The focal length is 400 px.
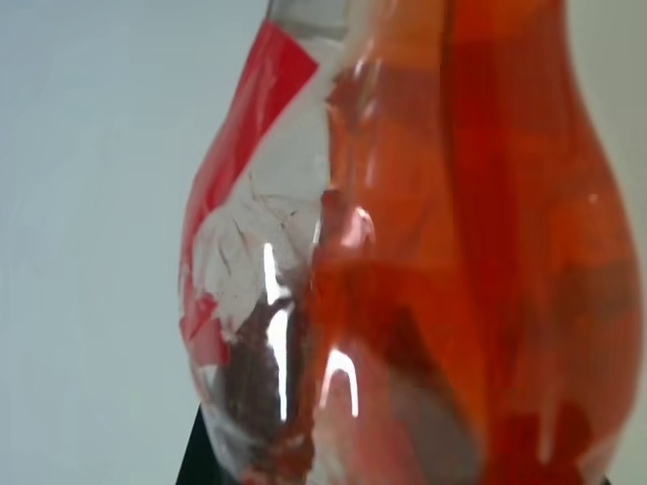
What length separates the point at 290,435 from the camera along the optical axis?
2.59 inches

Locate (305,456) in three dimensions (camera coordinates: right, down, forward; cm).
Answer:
(-0.3, 3.4, 6.4)

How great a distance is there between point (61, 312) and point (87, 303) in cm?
2.2

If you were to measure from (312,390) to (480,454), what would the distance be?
34 mm

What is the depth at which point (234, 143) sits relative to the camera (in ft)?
0.862

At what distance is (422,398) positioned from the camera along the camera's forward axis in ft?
0.276

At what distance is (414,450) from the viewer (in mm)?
67

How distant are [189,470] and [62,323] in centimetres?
28.3

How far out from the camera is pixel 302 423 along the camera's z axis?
0.221 feet

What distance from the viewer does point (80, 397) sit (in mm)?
291

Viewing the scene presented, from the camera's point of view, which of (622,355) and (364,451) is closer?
(364,451)

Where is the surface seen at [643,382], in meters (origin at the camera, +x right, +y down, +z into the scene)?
(0.176, 0.076, 0.217)

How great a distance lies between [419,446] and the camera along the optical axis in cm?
6.9

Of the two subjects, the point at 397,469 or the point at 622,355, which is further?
the point at 622,355

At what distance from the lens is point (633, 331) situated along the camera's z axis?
0.815 feet

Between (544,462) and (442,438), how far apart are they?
0.352ft

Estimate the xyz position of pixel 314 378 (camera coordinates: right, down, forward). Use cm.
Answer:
(-0.2, 2.6, 7.6)

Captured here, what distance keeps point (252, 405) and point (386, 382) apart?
30 millimetres

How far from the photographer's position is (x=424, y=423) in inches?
3.00
